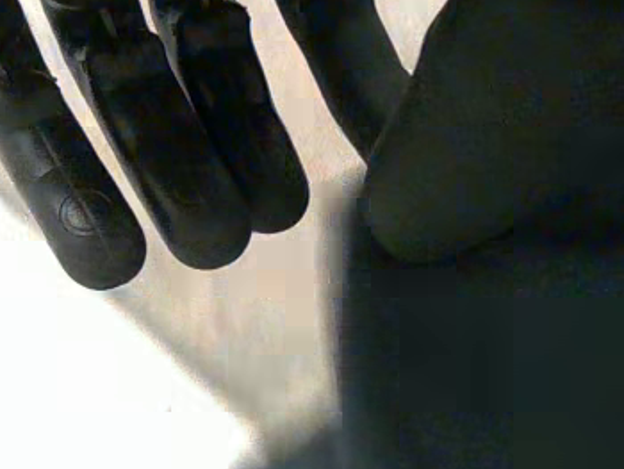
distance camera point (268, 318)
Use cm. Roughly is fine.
56 centimetres

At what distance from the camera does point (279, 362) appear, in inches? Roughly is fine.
22 inches

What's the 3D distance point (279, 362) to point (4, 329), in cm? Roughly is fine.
21 centimetres

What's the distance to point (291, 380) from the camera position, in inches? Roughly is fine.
22 inches

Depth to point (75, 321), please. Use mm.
519 millimetres

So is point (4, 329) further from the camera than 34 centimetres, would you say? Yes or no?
yes

